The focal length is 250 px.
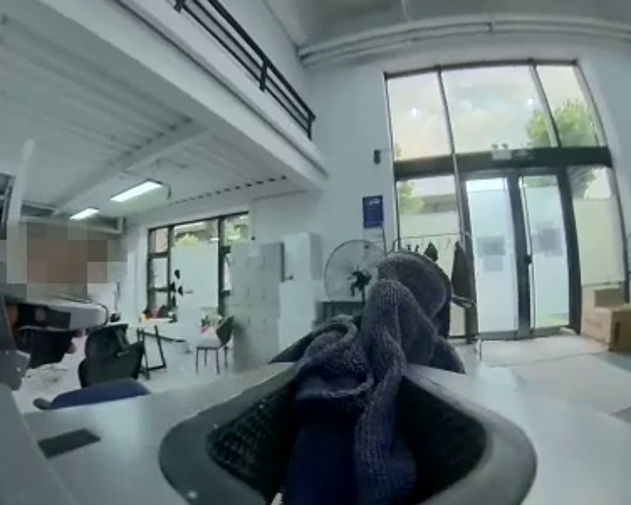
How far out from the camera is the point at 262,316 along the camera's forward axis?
3530 millimetres

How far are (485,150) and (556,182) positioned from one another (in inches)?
46.02

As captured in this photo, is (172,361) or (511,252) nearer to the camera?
(511,252)

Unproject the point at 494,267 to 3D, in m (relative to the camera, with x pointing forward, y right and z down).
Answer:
(2.939, 2.429, 0.229)

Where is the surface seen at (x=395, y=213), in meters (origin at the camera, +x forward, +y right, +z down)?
(3.297, 1.081, -0.528)

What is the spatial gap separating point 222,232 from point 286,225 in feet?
5.286

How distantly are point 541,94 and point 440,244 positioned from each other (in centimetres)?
306.4

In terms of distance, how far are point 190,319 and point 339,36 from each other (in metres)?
5.877

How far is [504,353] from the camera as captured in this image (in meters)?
2.420

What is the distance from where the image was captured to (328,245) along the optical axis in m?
3.643

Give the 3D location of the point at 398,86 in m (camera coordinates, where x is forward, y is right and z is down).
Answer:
(3.540, 1.310, -2.758)

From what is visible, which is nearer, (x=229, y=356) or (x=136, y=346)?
(x=136, y=346)

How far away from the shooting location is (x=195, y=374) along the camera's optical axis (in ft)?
10.513

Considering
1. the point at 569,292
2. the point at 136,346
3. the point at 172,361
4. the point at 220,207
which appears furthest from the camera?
the point at 220,207

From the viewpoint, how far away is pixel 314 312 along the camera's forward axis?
125.56 inches

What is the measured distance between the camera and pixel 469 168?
3087mm

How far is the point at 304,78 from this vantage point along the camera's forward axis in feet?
12.730

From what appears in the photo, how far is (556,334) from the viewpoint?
8.148ft

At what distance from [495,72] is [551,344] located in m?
4.207

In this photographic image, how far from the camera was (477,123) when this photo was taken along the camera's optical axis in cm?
304.8

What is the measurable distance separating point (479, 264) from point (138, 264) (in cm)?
675.2

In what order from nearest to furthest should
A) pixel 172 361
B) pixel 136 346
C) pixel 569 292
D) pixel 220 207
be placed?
pixel 136 346
pixel 569 292
pixel 172 361
pixel 220 207

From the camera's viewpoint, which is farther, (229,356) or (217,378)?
(229,356)
